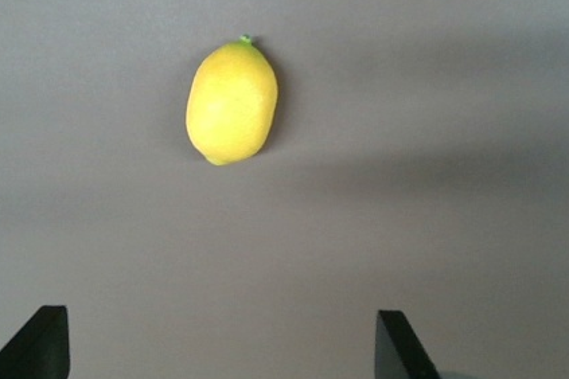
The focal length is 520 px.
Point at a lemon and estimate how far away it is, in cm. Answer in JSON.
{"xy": [232, 102], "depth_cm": 35.2}
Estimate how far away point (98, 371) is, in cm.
47.4
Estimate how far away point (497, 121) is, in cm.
38.6
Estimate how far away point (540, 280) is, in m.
0.407
